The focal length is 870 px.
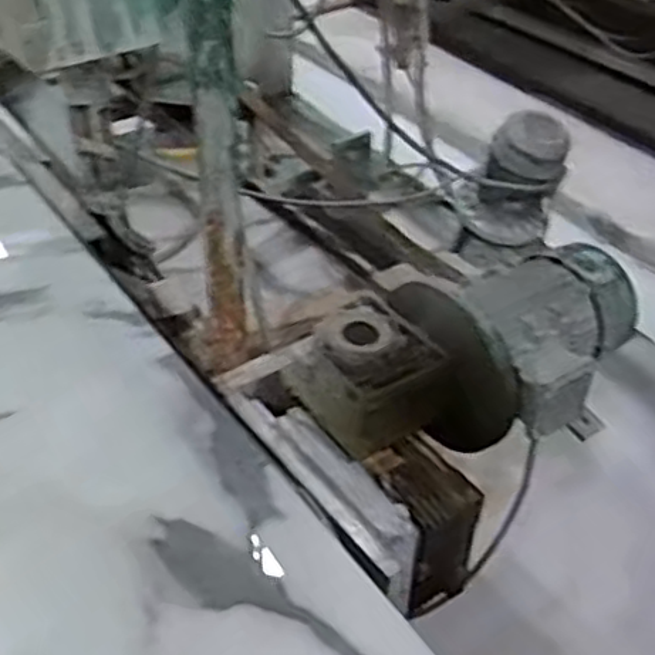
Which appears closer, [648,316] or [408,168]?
[648,316]

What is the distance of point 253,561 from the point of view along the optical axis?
0.783m

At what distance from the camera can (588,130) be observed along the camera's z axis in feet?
8.626

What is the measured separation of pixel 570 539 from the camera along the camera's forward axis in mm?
1660

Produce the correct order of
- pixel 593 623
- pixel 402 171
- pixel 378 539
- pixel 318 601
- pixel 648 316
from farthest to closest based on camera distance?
pixel 402 171
pixel 648 316
pixel 593 623
pixel 378 539
pixel 318 601

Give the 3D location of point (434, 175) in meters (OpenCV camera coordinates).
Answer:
(0.323, -0.463, 2.643)

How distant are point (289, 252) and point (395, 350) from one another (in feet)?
5.223

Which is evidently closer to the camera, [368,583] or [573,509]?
[368,583]

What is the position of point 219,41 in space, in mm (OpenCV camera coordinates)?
(-107, -283, 839)

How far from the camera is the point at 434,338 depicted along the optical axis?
0.937 m

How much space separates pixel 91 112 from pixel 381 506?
0.709 metres

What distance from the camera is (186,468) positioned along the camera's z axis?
2.894 feet

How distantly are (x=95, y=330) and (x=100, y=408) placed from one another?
11.0 centimetres

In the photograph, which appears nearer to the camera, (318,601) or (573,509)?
(318,601)

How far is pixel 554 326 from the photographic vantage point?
0.955 meters

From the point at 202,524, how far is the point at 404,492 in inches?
9.41

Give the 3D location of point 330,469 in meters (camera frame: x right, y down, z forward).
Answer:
(0.002, 0.146, 0.920)

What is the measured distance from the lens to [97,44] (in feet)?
2.506

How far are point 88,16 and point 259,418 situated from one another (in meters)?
0.473

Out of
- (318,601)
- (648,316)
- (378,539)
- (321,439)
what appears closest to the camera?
(318,601)

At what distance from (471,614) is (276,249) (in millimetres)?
1224

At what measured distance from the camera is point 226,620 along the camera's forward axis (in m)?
0.733

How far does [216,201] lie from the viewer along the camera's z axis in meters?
0.935
